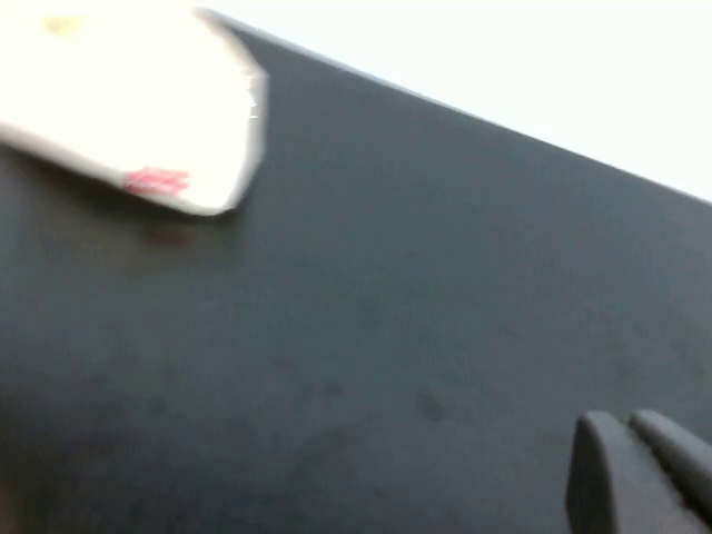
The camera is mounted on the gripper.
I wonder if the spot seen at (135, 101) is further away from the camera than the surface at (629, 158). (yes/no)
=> No
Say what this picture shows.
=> It is a blurry close view of a dark surface with a pale object partly in frame and dark gripper tips in the lower right corner.
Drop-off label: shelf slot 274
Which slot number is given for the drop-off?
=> Slot 274.
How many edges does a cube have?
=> Twelve edges.
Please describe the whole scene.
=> A blurry view shows a dark, slightly smudged surface with a bright white area beyond its edge. A pale object with a small red marking is partly in view at the upper left. The dark tips of what looks like a gripper show at the lower right.
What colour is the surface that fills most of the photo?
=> The surface is a dark grey, close to black.
